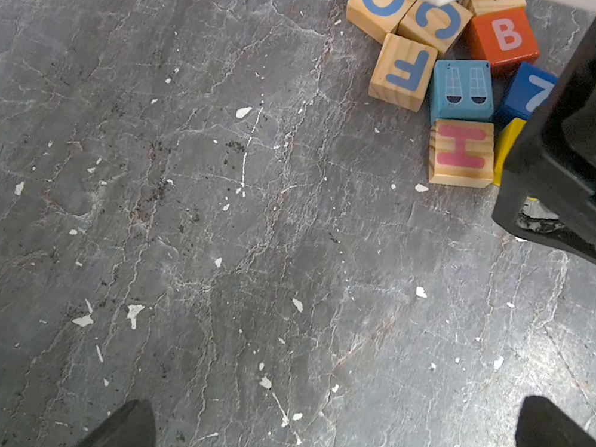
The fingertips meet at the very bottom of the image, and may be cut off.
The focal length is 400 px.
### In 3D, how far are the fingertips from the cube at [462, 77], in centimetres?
17.0 cm

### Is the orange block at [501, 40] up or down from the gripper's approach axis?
up

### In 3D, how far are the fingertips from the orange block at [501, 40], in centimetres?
20.1 cm

